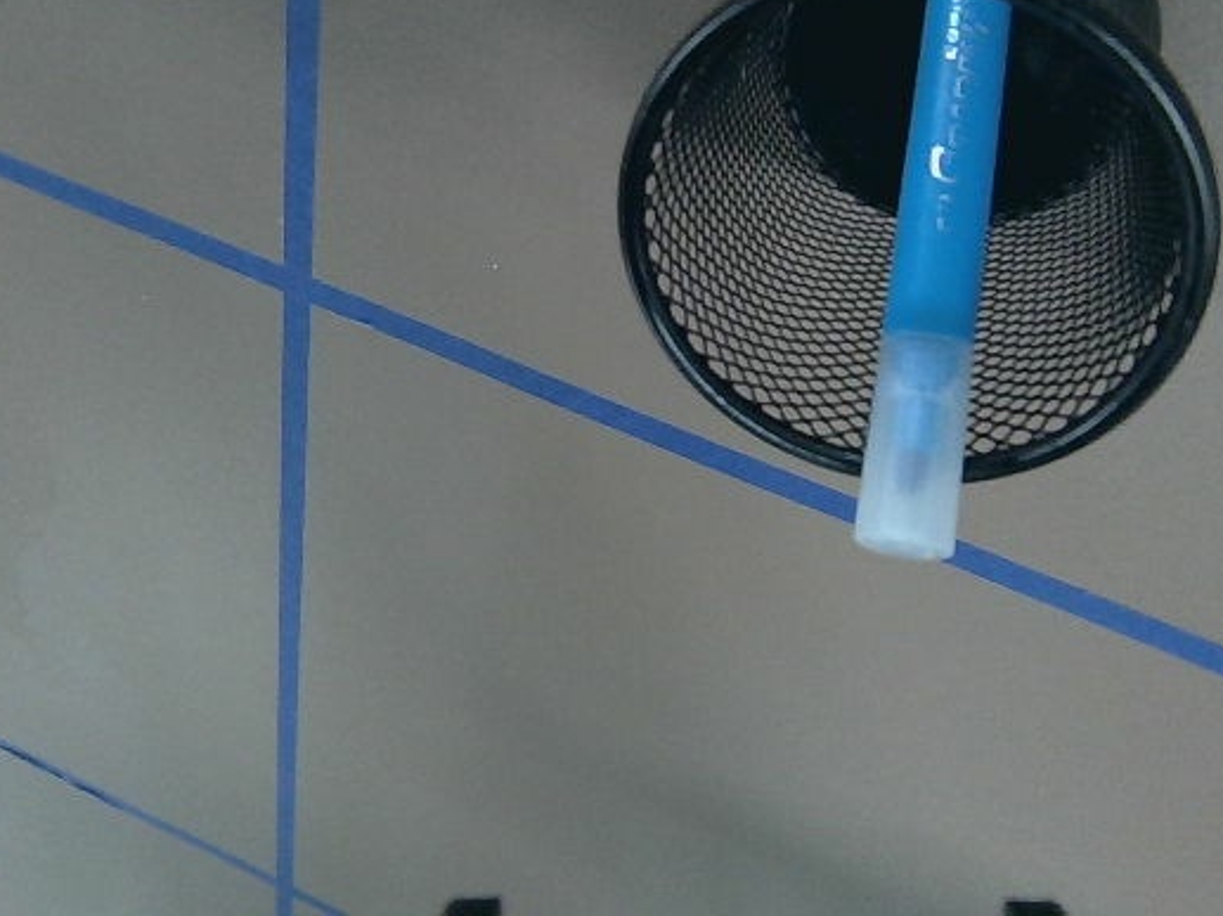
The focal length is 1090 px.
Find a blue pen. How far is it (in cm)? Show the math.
Pixel: (919, 429)
Edge pixels: (894, 267), (981, 276)
Span in the image = √((981 − 894)² + (276 − 267)²) = 87 px
Physical span ≈ 1.5 cm
Depth = focal length × physical span / span in the image = 1090 × 1.5 / 87 = 18.8 cm
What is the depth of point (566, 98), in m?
0.284
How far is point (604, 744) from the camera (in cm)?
42.7
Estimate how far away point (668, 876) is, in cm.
46.2
